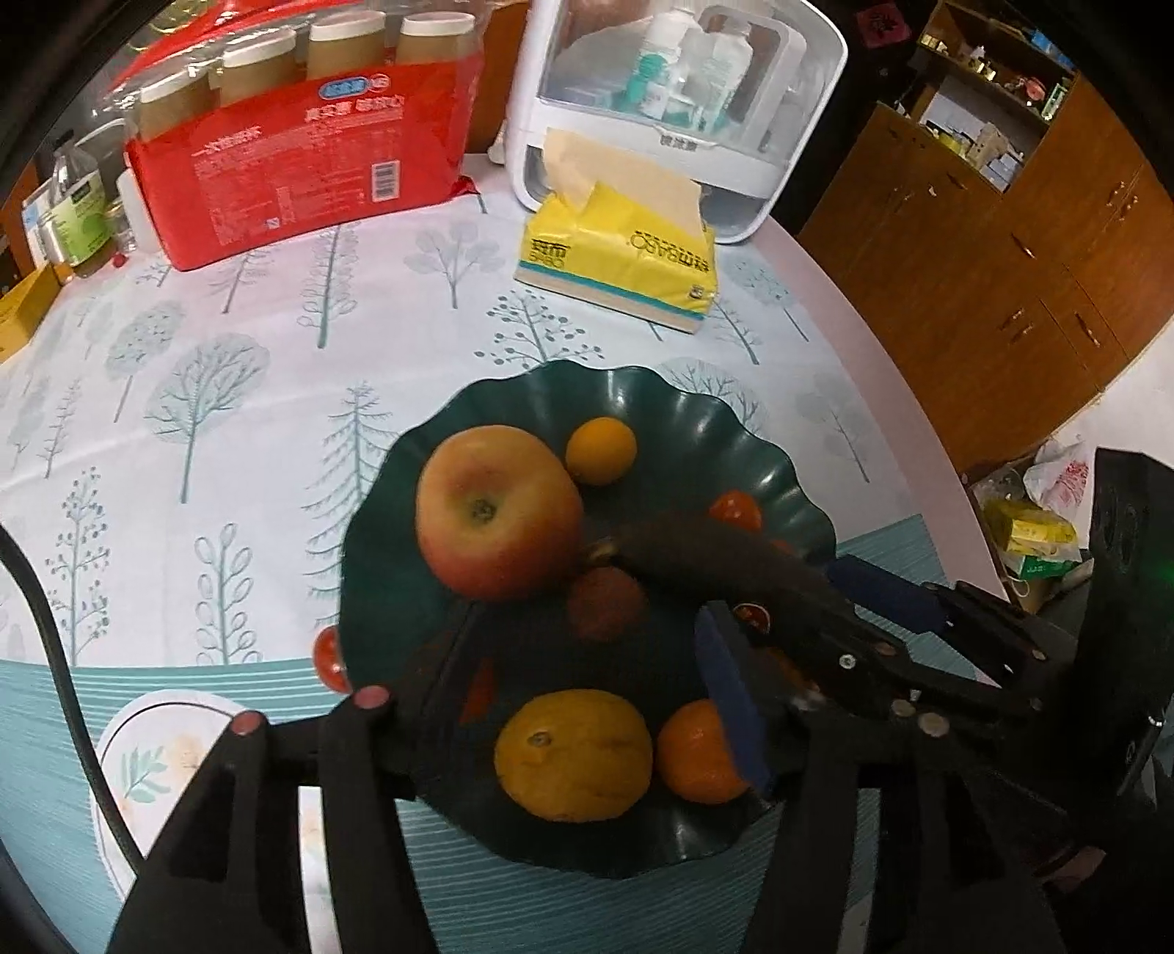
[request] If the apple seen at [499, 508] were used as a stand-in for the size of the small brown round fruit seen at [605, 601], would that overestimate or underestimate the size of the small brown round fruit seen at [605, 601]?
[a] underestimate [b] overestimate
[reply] b
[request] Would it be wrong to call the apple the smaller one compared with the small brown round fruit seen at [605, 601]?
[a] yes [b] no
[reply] a
